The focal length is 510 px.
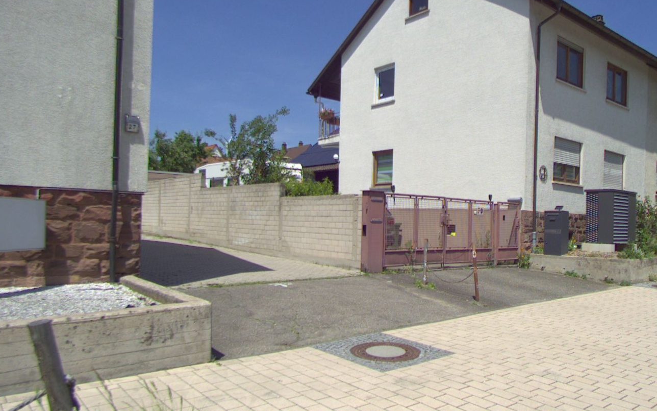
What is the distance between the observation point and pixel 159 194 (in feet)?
67.8

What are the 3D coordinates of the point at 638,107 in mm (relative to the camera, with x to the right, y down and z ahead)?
(11342, -3445, 17724)

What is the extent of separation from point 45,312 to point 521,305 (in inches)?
263

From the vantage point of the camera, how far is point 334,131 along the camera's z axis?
68.2 ft

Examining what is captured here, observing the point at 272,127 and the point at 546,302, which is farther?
the point at 272,127

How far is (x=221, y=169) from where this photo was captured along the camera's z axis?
56.7 ft

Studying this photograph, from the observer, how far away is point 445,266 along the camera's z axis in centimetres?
1170

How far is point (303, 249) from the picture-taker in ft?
40.2

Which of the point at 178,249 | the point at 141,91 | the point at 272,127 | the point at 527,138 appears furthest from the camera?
the point at 272,127

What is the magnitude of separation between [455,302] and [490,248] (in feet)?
15.6

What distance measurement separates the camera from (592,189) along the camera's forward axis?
13251mm

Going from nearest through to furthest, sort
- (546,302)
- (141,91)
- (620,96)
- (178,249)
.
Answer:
(141,91), (546,302), (178,249), (620,96)

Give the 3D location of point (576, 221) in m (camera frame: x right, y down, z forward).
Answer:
(7.65, 0.49, 15.03)

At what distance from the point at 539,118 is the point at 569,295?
6255 millimetres

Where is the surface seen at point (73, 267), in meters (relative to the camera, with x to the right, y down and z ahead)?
(-3.35, 0.80, 7.00)

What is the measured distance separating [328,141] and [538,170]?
30.6ft

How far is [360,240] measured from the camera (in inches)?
415

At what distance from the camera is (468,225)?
48.7 feet

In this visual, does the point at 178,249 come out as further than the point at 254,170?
No

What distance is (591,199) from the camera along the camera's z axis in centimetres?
1576

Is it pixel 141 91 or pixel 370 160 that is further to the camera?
pixel 370 160

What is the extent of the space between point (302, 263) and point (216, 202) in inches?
223

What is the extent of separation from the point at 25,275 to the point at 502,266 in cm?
1015
